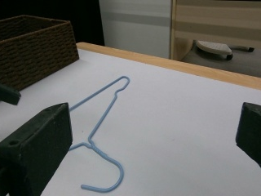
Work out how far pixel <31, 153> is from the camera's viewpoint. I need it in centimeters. Approx. 6.0 cm
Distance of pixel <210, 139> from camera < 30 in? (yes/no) Yes
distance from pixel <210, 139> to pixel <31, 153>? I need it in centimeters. Approx. 28.5 cm
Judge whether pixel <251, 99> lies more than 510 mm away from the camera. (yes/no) No
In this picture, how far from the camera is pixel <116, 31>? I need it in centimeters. Approx. 169.0 cm
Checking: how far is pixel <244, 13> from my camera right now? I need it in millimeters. Approx. 1117 mm
